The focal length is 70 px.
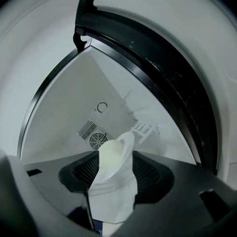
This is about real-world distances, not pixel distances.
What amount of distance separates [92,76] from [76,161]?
0.17m

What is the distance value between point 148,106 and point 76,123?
29.4 centimetres

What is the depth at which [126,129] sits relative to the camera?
0.30 meters

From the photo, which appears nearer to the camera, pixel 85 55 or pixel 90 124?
pixel 85 55

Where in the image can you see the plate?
(127, 144)

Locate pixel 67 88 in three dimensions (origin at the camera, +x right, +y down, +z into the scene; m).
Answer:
(-0.105, -0.063, 0.118)

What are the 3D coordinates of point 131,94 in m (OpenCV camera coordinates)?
(0.025, -0.045, 0.125)

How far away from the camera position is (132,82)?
9.9 cm

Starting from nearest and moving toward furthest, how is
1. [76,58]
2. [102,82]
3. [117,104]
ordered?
1. [76,58]
2. [102,82]
3. [117,104]

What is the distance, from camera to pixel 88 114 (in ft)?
0.94

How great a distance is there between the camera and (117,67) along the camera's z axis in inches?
3.67

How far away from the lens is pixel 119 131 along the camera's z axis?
0.30 metres

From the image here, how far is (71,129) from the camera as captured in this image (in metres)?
0.28

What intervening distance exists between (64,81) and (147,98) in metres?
0.15

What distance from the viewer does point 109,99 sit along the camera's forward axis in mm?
283

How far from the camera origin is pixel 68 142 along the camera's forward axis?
27.8cm

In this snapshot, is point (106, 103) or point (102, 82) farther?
point (106, 103)

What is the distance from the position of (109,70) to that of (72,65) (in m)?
0.07
